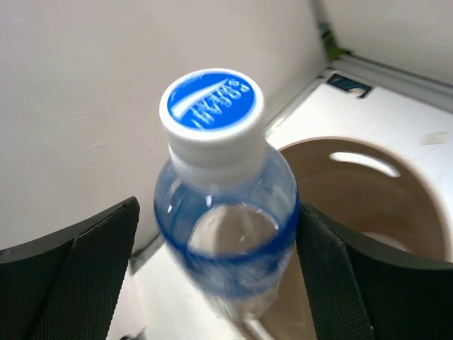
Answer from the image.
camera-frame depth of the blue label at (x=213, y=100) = 3.4 inches
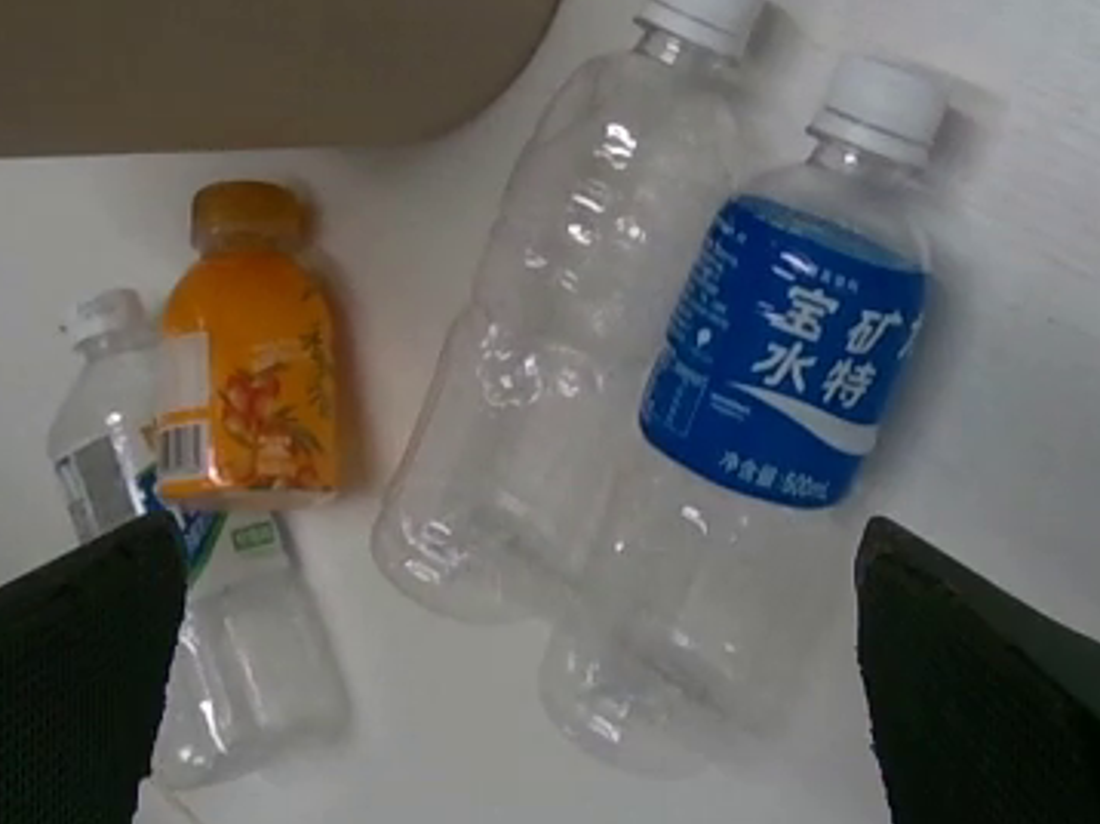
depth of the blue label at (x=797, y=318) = 11.9 inches
